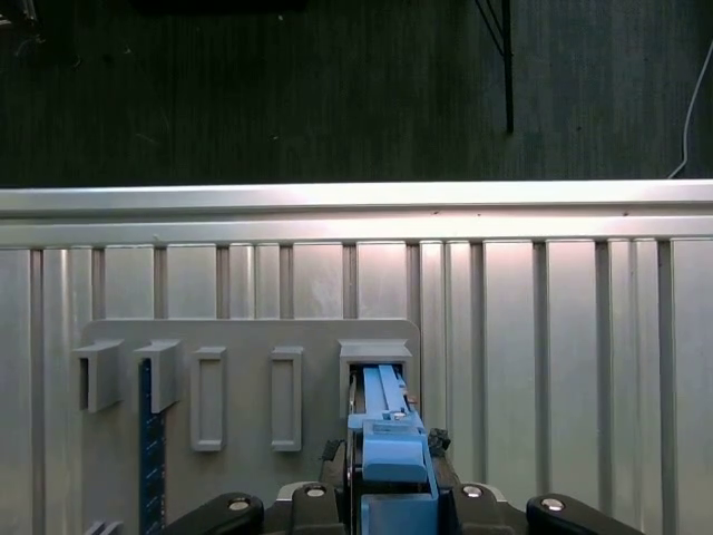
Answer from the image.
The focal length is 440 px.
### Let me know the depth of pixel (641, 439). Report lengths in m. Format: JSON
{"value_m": 0.276}

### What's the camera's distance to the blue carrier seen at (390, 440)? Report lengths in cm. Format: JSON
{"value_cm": 12.4}

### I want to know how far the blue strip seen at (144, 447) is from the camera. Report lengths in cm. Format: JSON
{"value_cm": 24.3}

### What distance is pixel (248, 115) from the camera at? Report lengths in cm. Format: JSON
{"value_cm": 109.1}

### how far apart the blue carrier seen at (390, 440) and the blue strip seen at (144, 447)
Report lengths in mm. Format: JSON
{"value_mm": 181}

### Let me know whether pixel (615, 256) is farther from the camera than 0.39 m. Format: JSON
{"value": false}

